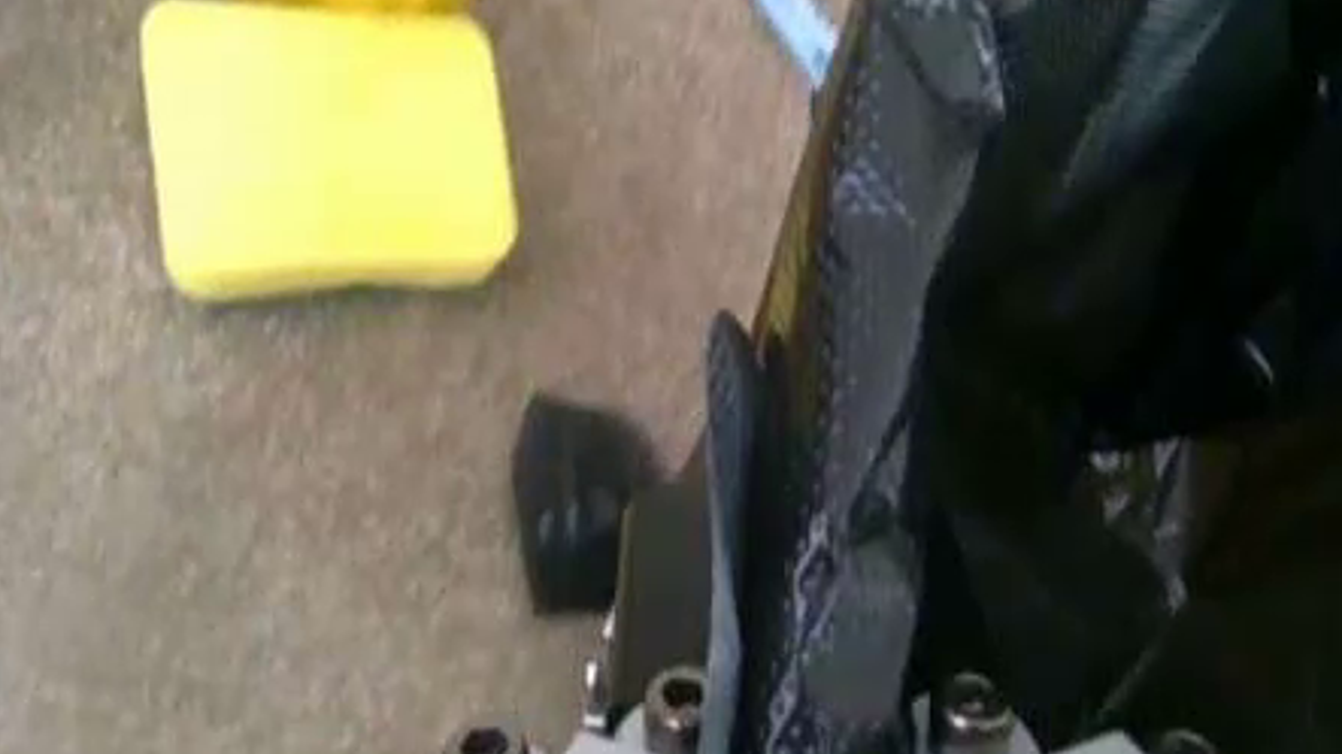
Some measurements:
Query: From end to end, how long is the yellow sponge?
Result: About 11.3 cm
